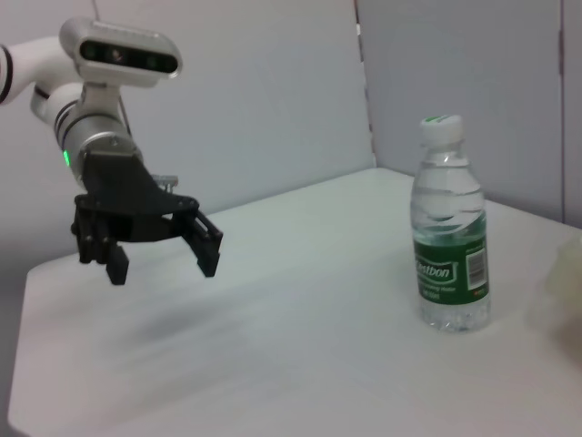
estimated depth of the spot at pixel (5, 311): 82.2 cm
estimated depth of the spot at pixel (337, 139): 97.1 cm
estimated depth of the spot at pixel (149, 312): 60.7 cm
estimated depth of the spot at pixel (519, 123): 66.9 cm
estimated depth of the spot at pixel (297, 246): 71.3 cm
